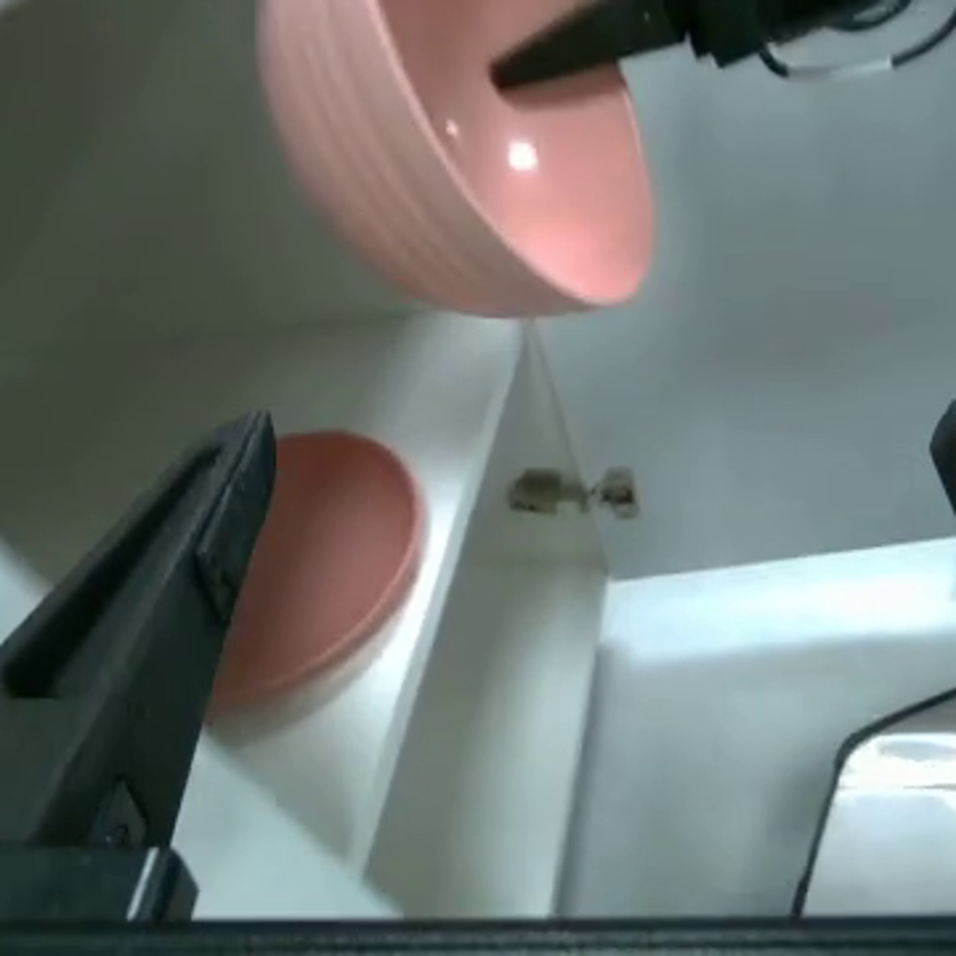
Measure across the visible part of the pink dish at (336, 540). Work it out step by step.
Physical span ≈ 14.1 cm
Edges: (296, 694), (363, 440)
Span in pixels = sqrt((363 - 296)^2 + (694 - 440)^2) = 263 px
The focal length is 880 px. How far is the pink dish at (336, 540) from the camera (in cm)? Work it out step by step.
Distance from the camera = focal length * physical span / span in pixels = 880 * 14.1 / 263 = 47.2 cm
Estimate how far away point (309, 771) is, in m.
0.39
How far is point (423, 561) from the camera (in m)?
0.47
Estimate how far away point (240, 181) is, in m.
0.54
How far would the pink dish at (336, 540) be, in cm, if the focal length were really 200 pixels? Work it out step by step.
Distance from the camera = focal length * physical span / span in pixels = 200 * 14.1 / 263 = 10.7 cm
